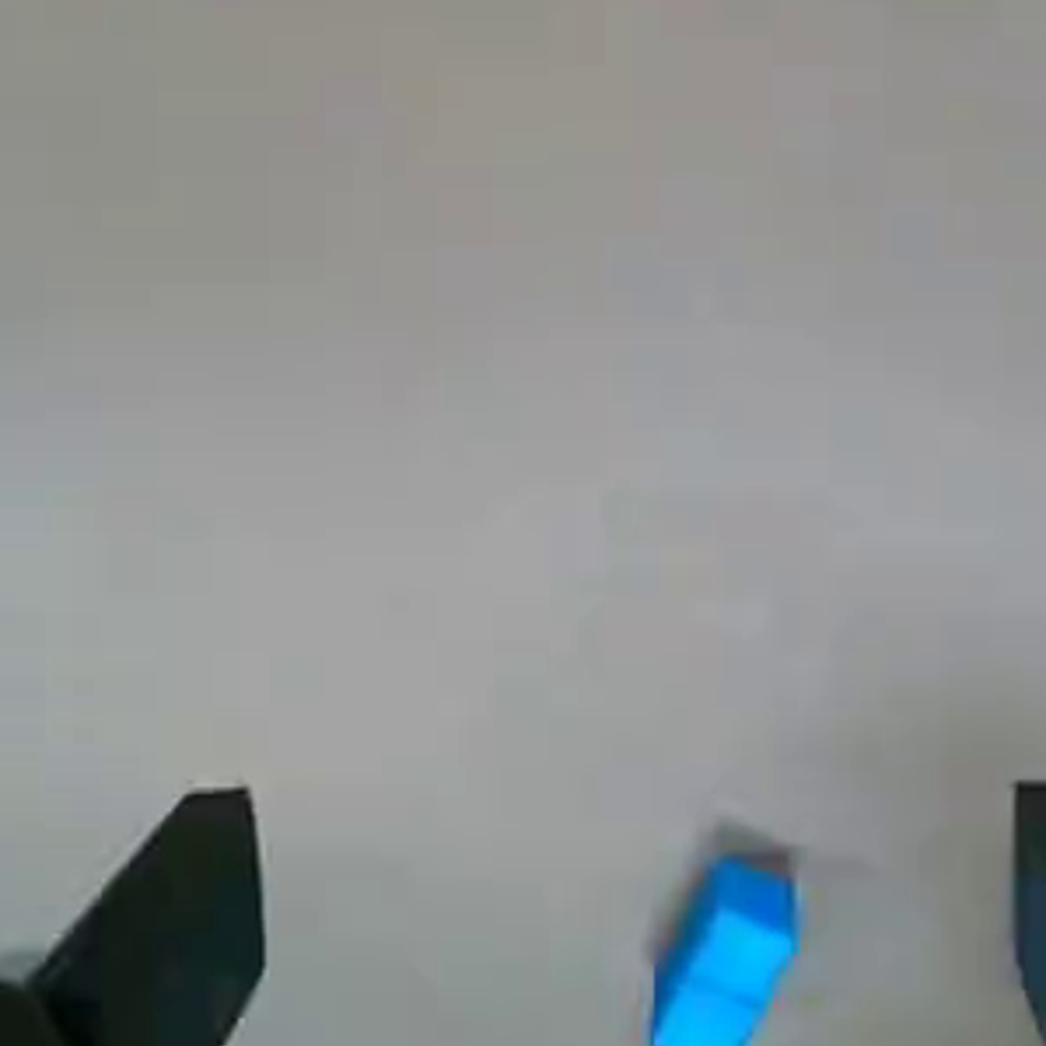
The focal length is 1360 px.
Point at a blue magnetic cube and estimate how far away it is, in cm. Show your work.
Pixel: (729, 956)
Endpoints: (677, 939), (774, 987)
Size in pixels = sqrt((774 - 677)**2 + (987 - 939)**2) = 108 px
Actual size ~ 2.5 cm
Distance = focal length * actual size / size in pixels = 1360 * 2.5 / 108 = 31.5 cm
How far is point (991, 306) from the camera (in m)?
0.281
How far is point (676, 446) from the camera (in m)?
0.289
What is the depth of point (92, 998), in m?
0.107
